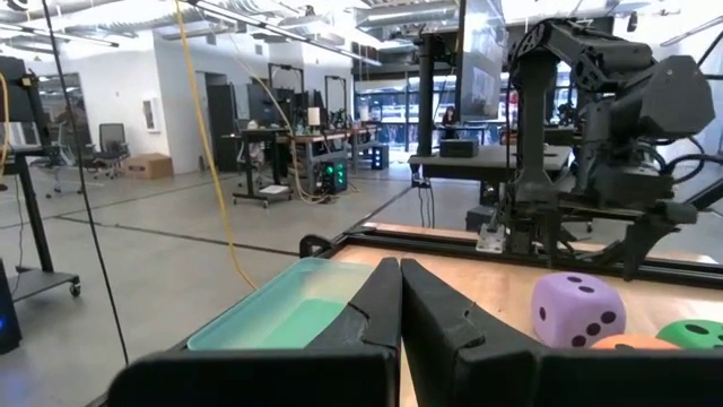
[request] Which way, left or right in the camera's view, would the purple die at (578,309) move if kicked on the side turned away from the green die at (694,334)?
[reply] right
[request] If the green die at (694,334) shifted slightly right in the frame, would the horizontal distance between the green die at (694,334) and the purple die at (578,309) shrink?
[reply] no
